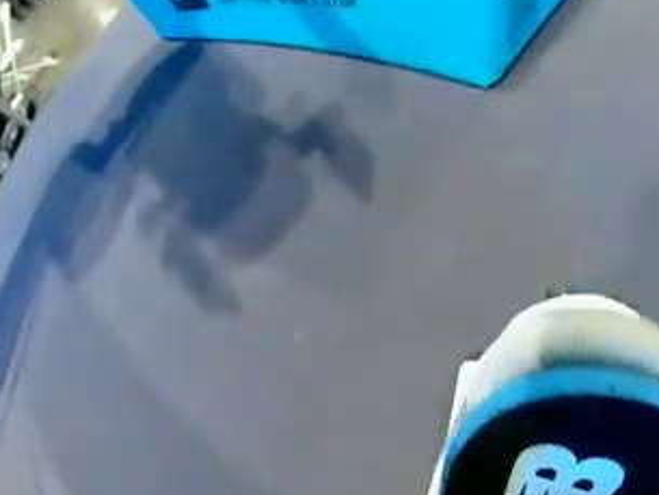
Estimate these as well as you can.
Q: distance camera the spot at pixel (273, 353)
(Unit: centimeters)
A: 23.0 cm
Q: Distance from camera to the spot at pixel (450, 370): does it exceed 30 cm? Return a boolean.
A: false
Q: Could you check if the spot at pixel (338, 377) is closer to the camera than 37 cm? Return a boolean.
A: true
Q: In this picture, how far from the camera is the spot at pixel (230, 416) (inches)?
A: 9.0 in
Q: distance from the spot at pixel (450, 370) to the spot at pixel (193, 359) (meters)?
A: 0.147 m
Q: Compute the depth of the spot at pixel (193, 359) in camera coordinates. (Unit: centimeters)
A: 25.0 cm
